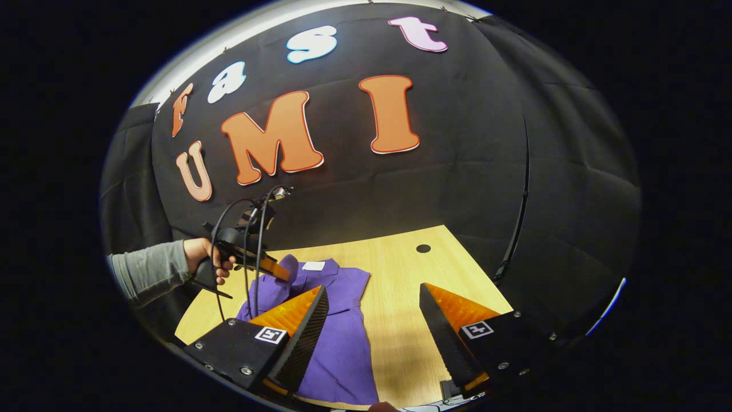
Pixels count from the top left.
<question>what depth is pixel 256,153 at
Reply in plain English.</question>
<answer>About 20.0 in.</answer>
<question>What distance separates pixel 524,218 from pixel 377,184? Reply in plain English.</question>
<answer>I'd say 27.4 in.</answer>
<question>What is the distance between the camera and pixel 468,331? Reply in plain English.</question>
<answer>2.5 in.</answer>
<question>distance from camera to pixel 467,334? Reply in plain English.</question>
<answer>Roughly 2.4 in from the viewpoint.</answer>
